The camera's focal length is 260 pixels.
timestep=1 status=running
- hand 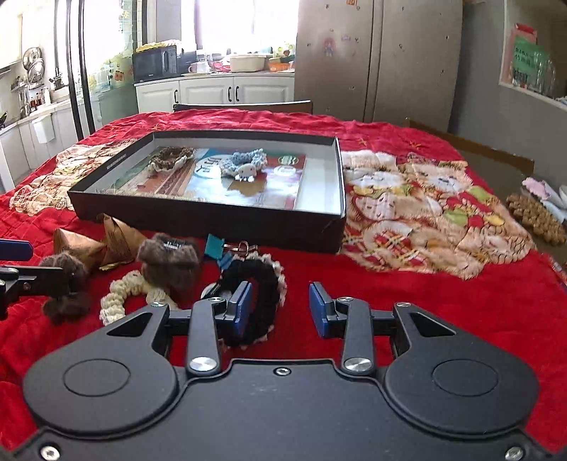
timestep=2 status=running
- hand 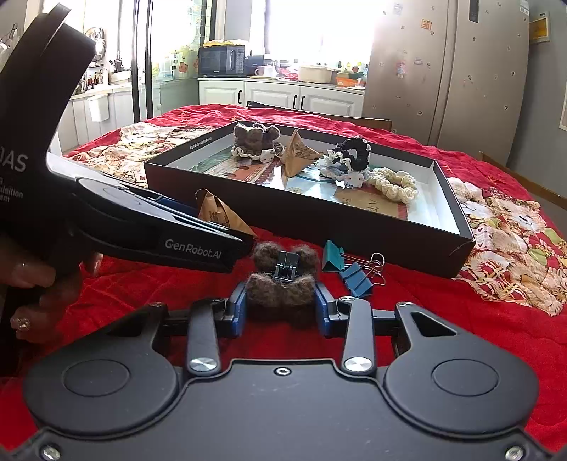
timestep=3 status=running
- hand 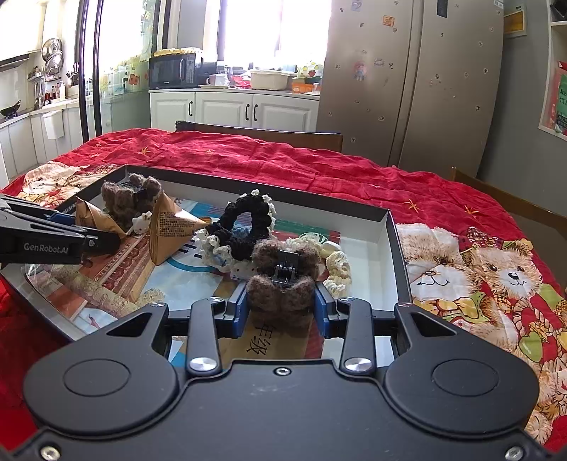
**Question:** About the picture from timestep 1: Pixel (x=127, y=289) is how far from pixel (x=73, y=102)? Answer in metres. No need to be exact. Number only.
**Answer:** 1.9

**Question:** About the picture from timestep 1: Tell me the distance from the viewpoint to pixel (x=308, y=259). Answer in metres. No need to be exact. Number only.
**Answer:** 0.2

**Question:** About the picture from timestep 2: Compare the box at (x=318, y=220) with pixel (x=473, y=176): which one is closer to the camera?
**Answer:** box at (x=318, y=220)

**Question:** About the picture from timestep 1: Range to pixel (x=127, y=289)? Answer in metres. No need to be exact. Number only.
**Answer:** 0.2

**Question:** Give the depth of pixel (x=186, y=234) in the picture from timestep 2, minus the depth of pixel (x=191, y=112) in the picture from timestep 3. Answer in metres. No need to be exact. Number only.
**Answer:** -1.6

